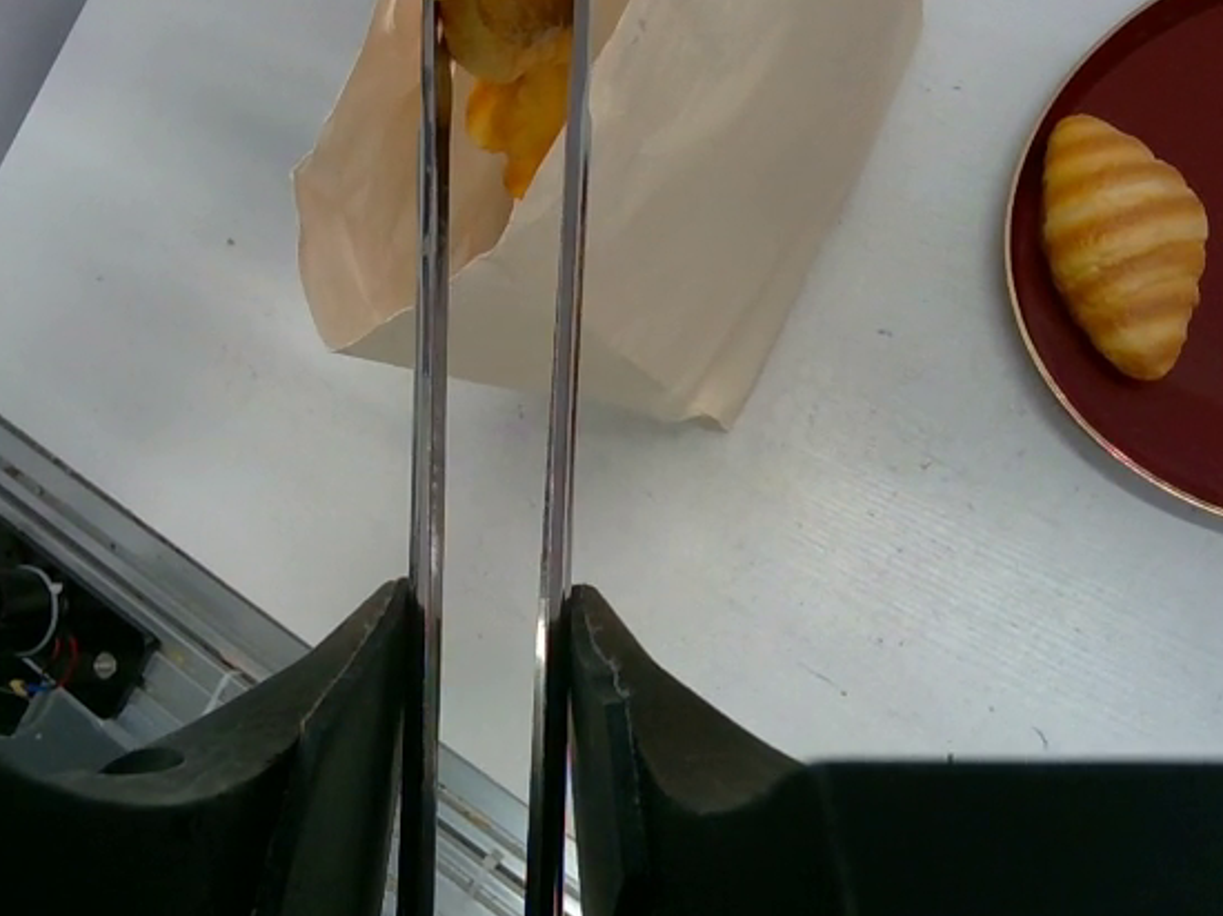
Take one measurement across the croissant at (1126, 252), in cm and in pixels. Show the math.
Actual size ≈ 12.0 cm
Opposite edges: (1126, 134), (1126, 374)
Size in pixels = 374 - 134 = 240 px
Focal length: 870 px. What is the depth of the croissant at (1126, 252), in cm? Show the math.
Distance from the camera = focal length · actual size / size in pixels = 870 · 12.0 / 240 = 43.5 cm
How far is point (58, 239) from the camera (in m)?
0.698
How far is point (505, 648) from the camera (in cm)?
53.8
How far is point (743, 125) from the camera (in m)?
0.318
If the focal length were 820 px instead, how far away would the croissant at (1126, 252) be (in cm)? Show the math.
Distance from the camera = focal length · actual size / size in pixels = 820 · 12.0 / 240 = 41.0 cm
